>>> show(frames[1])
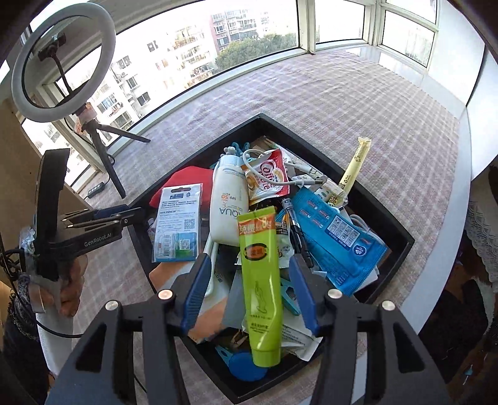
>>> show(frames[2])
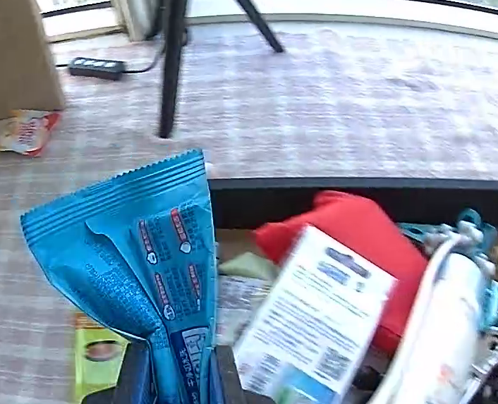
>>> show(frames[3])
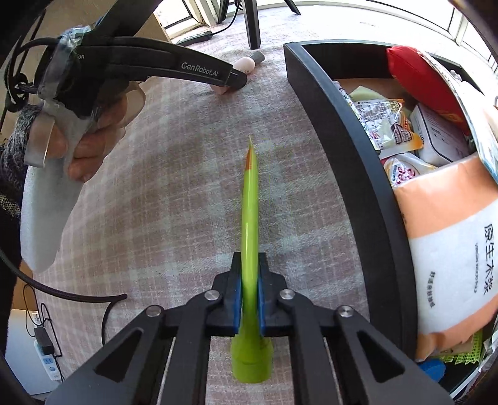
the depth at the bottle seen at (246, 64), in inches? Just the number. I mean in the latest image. 7
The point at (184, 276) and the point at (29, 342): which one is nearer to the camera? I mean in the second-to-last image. point at (184, 276)
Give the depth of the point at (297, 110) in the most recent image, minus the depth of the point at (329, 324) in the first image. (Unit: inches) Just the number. 4
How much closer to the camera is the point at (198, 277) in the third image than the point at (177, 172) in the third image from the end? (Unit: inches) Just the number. 5
